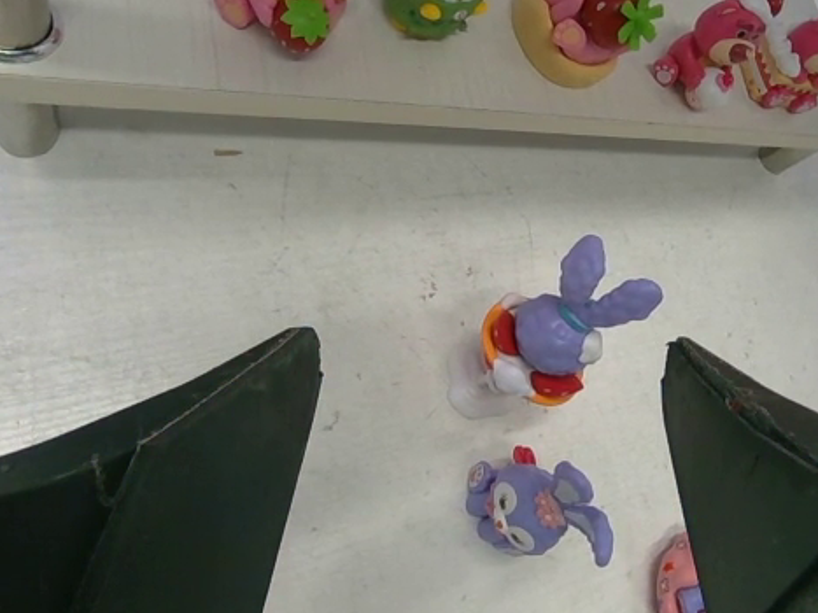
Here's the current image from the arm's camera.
(1) If the lilac bunny @ 556,324 were pulled directly toward the shelf leg @ 27,130, would it move to the left or right in the image?
Solution: left
(2) Suppose you stand behind the camera facing the same way. Which shoulder, left or right, is the shelf leg @ 27,130 farther from?
Solution: right
(3) Suppose a haze effect is added that grows stronger toward the bottom of the picture; which of the shelf leg @ 27,130 or the lilac bunny @ 556,324 looks hazier?
Solution: the lilac bunny
